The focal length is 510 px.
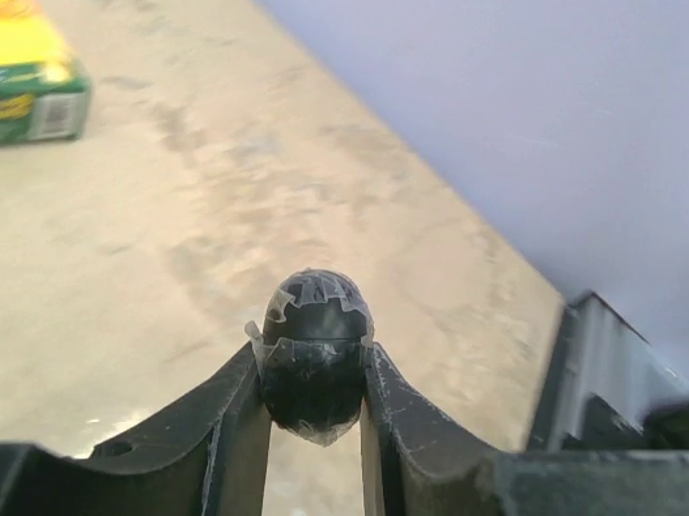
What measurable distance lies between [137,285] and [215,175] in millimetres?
132

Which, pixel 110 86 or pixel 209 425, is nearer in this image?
pixel 209 425

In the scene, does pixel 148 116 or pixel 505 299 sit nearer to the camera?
pixel 148 116

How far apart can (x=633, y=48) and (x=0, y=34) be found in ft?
1.841

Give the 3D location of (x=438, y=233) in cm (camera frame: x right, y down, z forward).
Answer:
(10.1, -2.6, 55.1)

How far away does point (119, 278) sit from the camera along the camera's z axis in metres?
0.306

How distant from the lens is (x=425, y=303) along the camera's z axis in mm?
459

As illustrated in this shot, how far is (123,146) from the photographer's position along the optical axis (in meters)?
0.374

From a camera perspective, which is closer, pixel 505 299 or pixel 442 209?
pixel 505 299

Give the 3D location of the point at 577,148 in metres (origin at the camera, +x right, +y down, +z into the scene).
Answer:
(0.270, -0.127, 0.591)

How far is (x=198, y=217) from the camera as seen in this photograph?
1.222 ft

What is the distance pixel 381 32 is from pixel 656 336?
1.701 ft

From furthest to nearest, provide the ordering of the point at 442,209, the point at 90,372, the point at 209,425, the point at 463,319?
1. the point at 442,209
2. the point at 463,319
3. the point at 90,372
4. the point at 209,425

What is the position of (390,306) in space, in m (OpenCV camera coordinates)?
(0.038, 0.041, 0.430)

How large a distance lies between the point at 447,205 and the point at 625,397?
286mm

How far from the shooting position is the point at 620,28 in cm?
52.7

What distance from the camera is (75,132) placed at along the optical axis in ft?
1.133

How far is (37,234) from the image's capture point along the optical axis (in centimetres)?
29.4

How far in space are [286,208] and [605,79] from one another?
15.09 inches

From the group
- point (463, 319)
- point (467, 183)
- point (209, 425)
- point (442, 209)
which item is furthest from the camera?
point (467, 183)

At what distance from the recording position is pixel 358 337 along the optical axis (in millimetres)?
134

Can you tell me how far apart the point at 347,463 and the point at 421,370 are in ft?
0.375

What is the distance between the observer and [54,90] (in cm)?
30.9
